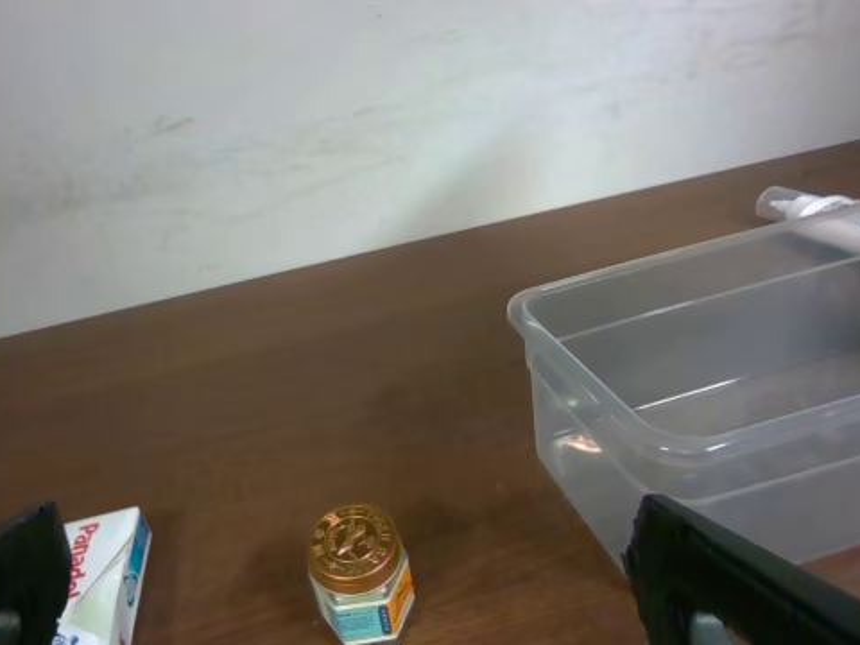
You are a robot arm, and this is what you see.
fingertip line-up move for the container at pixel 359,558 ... Right by 0.00 m, then down by 0.12 m.
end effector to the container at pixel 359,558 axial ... 0.10 m.
